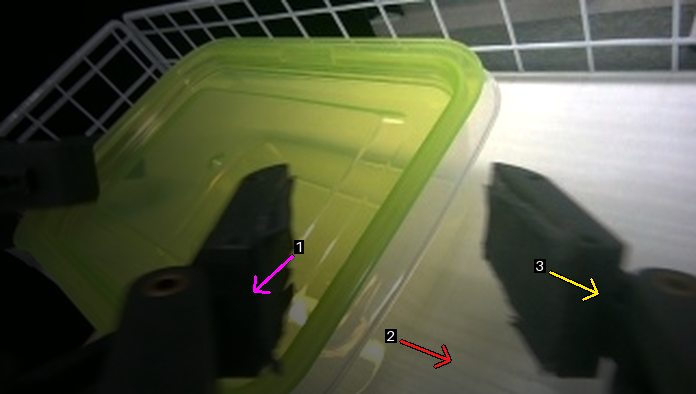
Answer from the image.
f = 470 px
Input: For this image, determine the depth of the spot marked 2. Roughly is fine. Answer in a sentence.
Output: It's 32 centimeters away.
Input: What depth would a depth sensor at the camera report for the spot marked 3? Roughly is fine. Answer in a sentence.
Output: I'd estimate 7 centimeters.
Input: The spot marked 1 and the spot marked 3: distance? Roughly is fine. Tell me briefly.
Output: 5 centimeters
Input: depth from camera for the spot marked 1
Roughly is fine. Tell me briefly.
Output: 8 centimeters from the camera.
